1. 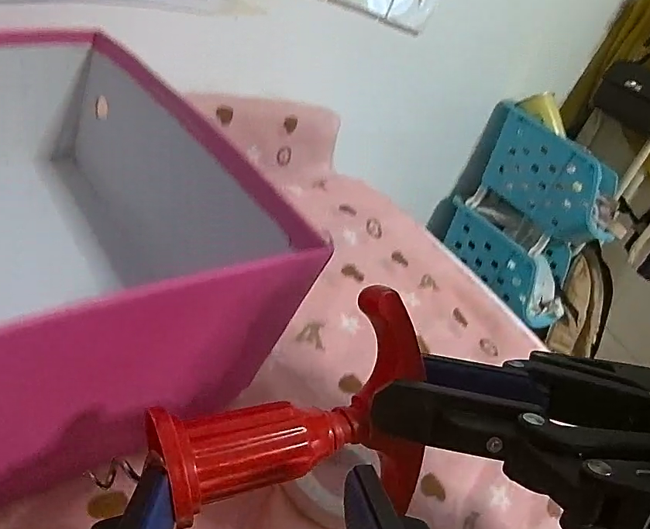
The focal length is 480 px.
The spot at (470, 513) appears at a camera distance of 0.24 metres.
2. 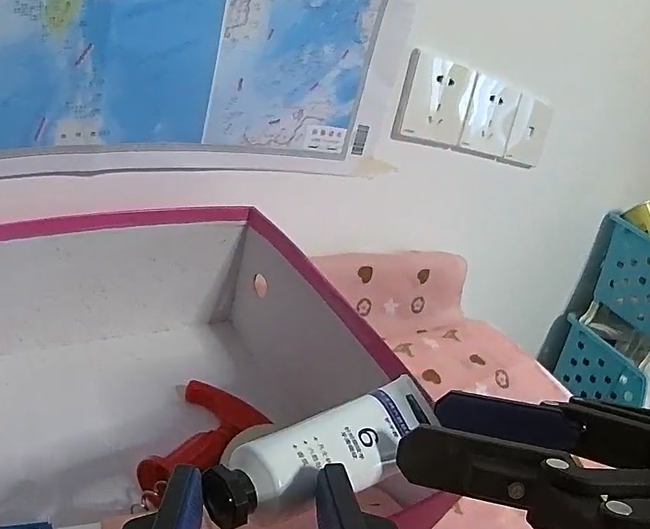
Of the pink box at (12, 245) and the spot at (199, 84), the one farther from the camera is the spot at (199, 84).
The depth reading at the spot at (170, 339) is 0.35 metres.
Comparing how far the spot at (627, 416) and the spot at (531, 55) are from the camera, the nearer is the spot at (627, 416).
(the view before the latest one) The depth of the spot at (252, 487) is 0.12 metres.
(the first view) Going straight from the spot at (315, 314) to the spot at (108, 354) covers 0.20 metres.
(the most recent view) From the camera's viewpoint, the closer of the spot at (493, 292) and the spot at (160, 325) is the spot at (160, 325).
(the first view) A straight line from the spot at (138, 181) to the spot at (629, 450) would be 0.27 metres long.
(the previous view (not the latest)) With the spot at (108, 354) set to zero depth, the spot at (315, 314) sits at 0.19 metres.
